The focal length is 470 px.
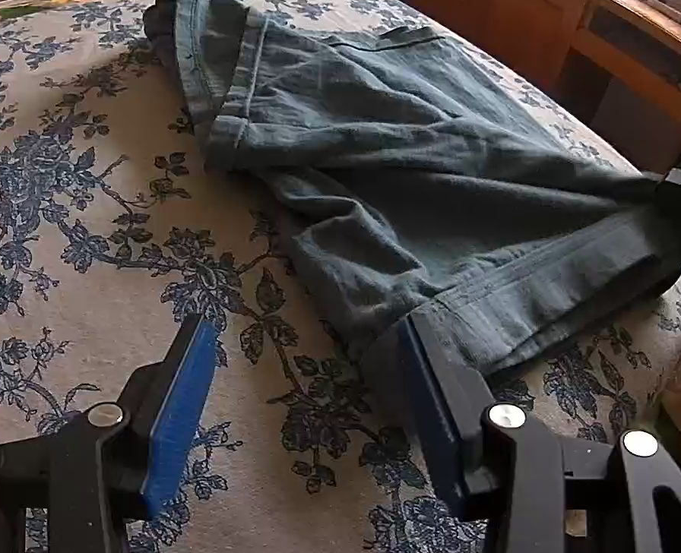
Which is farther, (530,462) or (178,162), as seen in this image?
(178,162)

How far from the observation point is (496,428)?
7.7cm

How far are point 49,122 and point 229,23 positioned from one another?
0.392ft

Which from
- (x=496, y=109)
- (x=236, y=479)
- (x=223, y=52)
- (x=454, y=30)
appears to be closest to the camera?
(x=236, y=479)

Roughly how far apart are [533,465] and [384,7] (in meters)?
0.43

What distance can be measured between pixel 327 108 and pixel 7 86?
20.8 centimetres

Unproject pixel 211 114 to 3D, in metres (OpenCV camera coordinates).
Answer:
(-0.060, -0.076, 0.206)

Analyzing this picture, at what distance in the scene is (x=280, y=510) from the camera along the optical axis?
4.92 inches

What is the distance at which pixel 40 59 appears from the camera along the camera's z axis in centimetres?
24.8

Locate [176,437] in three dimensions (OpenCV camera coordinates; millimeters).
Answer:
(-31, 32, 84)

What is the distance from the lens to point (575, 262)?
6.83 inches

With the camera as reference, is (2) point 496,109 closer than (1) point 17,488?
No

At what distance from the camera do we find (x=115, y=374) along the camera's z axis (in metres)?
0.14

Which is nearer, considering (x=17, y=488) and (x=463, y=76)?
(x=17, y=488)

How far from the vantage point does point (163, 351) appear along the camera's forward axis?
149mm

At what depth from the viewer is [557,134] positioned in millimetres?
286

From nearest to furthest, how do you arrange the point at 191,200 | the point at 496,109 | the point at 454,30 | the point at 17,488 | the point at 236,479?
1. the point at 17,488
2. the point at 236,479
3. the point at 191,200
4. the point at 496,109
5. the point at 454,30

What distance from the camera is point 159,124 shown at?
0.22 metres

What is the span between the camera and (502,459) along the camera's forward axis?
74mm

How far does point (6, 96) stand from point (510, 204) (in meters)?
0.29

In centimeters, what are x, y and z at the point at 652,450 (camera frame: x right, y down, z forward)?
(5.7, 3.3, 6.7)

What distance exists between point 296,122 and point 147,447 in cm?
16.3

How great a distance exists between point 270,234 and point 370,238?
45 millimetres
